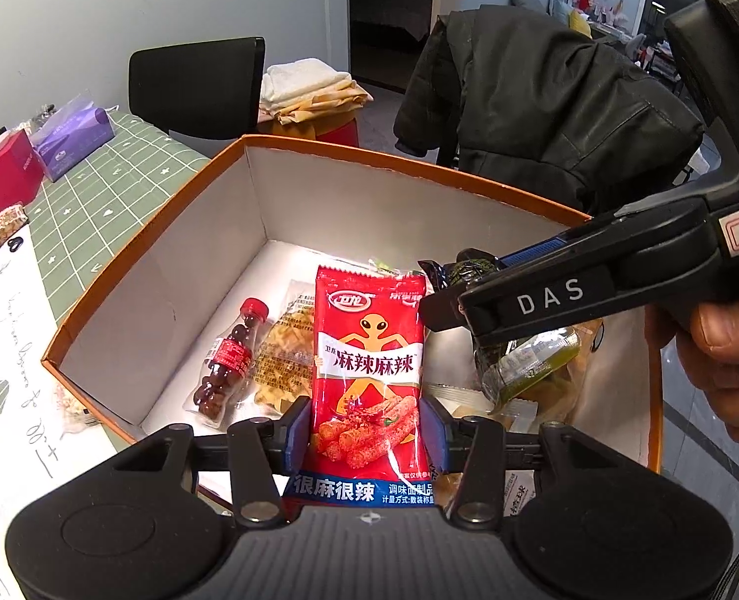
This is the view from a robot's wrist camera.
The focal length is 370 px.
From where the picture was taken, the point at (493, 454) is about 8.2 centimetres away.
From where the picture was taken, the point at (165, 59) is about 53.0 centimetres away.
From where the picture was taken, the point at (366, 84) is about 238.9 centimetres away.
From where the picture was taken, the point at (356, 439) is about 14.2 centimetres away.
From where the picture was taken, the point at (59, 243) is about 36.0 centimetres away.
